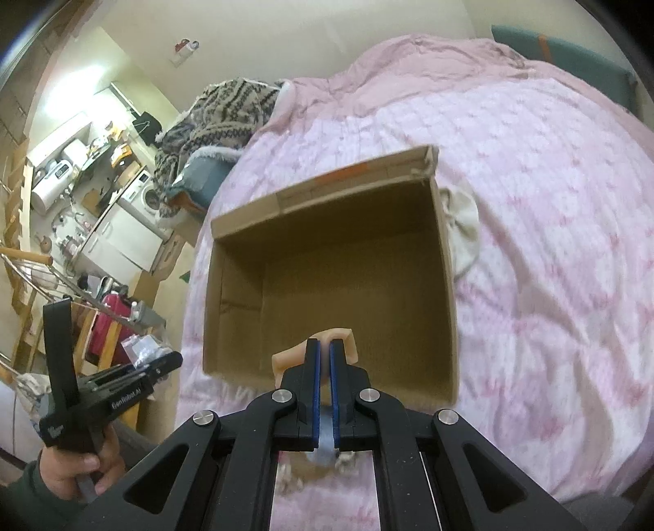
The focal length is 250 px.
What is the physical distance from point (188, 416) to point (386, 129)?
0.786 meters

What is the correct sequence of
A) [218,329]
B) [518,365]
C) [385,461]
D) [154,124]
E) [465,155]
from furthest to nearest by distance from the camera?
[154,124] → [465,155] → [218,329] → [518,365] → [385,461]

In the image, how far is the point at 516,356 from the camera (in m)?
0.198

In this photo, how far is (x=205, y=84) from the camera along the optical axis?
1147 mm

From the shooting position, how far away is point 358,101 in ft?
2.745

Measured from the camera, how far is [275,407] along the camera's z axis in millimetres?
75

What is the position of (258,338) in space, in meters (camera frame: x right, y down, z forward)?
(-0.101, 0.084, 0.369)

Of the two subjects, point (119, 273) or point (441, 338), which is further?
point (119, 273)

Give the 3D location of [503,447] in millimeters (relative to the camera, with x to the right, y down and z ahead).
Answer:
(171, 158, 156)

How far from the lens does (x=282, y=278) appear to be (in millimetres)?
376

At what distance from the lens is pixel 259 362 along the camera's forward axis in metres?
0.358

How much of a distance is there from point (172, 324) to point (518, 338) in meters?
1.828

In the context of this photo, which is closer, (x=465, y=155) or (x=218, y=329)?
(x=218, y=329)

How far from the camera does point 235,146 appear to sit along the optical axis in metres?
0.693

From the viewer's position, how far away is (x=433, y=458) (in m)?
0.062

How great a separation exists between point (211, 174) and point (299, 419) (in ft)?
2.387

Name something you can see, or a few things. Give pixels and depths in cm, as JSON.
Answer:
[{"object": "cream cloth", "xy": [464, 229], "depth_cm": 29.2}]

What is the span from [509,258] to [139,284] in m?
2.440
